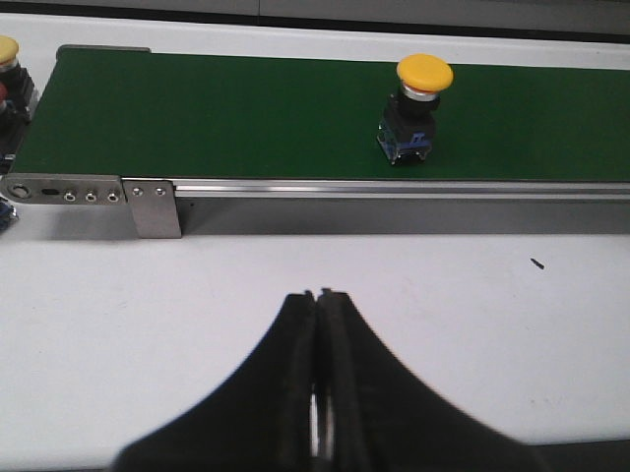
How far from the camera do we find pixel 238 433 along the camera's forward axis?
0.202ft

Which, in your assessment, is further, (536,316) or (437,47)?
(437,47)

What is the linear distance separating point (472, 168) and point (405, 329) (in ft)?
0.44

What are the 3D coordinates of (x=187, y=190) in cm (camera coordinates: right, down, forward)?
(-9.3, -1.7, 35.1)

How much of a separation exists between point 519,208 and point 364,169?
0.577 ft

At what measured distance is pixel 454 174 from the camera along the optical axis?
371 mm

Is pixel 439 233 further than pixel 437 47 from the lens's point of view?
No

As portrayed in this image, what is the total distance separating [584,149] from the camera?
0.40 metres

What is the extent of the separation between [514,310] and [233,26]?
45.2cm

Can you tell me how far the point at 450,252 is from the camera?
411mm

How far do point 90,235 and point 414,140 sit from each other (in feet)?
0.87

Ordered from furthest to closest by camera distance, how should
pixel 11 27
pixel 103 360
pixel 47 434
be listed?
pixel 11 27, pixel 103 360, pixel 47 434

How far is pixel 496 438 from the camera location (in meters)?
0.06

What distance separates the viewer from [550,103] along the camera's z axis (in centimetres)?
43.7

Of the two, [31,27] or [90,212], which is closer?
[90,212]

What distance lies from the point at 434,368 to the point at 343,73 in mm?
262

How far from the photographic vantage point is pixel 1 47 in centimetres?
40.7

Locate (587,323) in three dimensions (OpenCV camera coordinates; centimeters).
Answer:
(21.2, 8.5, 38.0)

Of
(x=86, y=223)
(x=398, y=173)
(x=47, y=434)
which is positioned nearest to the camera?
(x=47, y=434)

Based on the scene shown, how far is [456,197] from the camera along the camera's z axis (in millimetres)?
381

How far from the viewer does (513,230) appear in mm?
433

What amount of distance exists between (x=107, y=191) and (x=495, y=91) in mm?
338

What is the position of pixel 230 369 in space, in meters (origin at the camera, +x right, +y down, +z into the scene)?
(-0.058, 0.106, 0.332)
